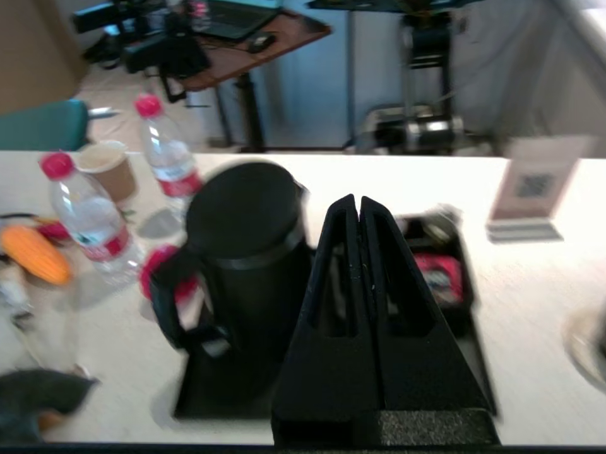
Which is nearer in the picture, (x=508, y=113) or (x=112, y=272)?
(x=112, y=272)

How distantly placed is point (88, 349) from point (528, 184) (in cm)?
64.2

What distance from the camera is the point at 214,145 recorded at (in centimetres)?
218.1

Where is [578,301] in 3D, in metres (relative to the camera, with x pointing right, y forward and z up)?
(0.360, 0.511, -0.097)

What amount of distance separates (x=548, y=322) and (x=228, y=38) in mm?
1150

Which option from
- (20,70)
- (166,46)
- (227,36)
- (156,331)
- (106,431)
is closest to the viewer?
(106,431)

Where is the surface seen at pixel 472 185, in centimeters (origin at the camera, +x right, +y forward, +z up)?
(28.0, 66.2, 6.8)

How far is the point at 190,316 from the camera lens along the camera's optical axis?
1.802 ft

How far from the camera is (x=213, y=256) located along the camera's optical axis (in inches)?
14.77

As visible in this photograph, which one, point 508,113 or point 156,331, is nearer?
point 156,331

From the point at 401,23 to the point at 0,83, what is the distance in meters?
1.83

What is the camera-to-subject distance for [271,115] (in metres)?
2.09

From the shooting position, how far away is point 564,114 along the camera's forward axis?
1.19 metres

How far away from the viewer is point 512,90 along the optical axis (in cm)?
157.4

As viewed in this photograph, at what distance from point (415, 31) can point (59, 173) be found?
1215 millimetres

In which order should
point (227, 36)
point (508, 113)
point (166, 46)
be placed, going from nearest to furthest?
point (166, 46) → point (227, 36) → point (508, 113)

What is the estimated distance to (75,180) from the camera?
1.633ft

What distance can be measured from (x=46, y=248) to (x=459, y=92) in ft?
5.33

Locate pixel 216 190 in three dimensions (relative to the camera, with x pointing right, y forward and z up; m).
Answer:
(-0.086, 0.415, 0.036)

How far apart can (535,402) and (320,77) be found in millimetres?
1715

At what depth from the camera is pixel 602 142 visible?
3.315ft

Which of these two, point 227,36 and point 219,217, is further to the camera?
point 227,36

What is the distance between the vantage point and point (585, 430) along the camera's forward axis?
41.4 cm
